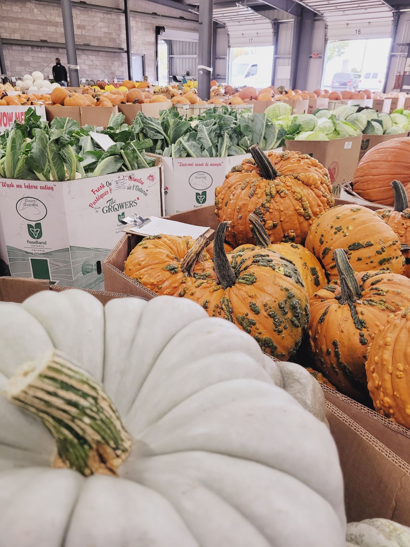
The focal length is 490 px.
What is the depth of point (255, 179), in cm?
300.8
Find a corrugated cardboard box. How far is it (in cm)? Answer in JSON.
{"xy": [332, 157], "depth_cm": 478.5}
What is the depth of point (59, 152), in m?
3.75
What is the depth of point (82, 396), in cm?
166.7
